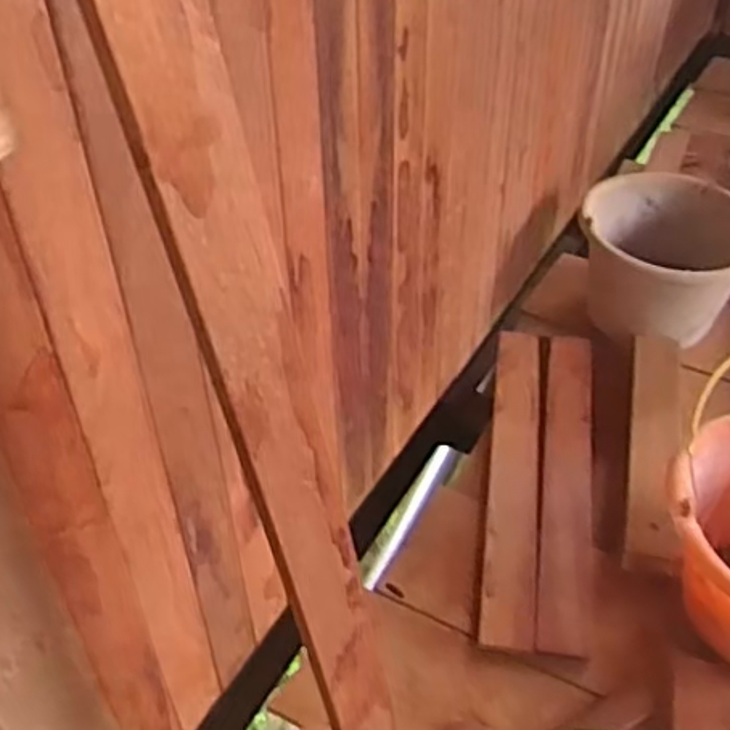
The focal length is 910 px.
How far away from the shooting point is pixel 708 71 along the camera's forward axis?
2204 mm

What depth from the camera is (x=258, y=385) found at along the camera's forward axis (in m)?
0.51

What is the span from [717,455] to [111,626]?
0.76m

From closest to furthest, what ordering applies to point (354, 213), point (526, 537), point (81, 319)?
1. point (81, 319)
2. point (354, 213)
3. point (526, 537)

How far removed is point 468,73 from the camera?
3.436 ft

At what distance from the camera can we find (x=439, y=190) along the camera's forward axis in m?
1.10

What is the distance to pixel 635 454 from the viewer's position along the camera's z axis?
1.27 metres

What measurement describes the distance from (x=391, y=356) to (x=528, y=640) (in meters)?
0.38

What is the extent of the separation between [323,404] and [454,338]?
392 mm

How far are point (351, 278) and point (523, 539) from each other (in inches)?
17.10

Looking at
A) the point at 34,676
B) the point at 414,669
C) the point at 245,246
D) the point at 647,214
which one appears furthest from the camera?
the point at 647,214

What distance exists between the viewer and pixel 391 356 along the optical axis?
3.741 ft

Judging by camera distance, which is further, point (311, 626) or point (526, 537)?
point (526, 537)

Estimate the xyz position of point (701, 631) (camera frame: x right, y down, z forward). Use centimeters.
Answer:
(38.7, 30.6, 104.7)

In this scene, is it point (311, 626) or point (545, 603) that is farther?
point (545, 603)

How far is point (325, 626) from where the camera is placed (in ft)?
2.12

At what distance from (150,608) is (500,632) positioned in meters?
0.46

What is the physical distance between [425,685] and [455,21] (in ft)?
2.43

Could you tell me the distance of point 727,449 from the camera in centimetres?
112.2

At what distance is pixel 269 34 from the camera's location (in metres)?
0.69

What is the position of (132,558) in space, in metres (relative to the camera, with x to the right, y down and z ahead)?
(-0.195, 0.162, 0.760)

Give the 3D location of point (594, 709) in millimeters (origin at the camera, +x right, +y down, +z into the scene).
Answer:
(259, 390, 1030)

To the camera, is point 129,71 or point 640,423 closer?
point 129,71
